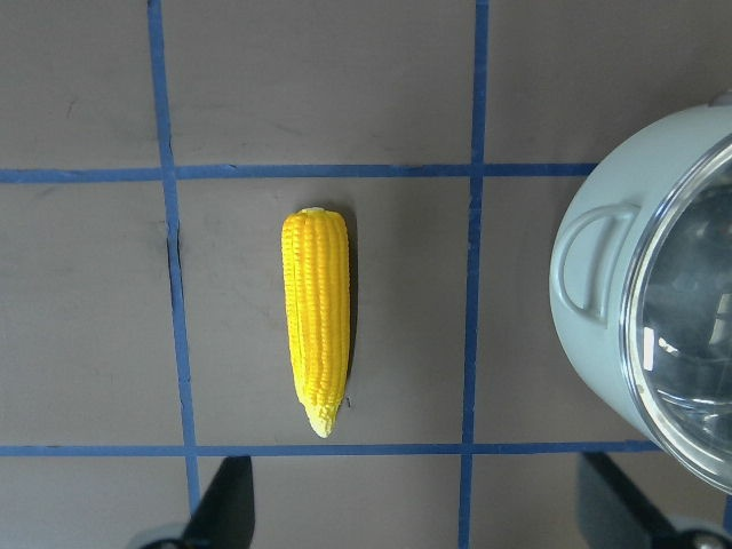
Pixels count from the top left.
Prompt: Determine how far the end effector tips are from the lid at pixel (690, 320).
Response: approximately 31 cm

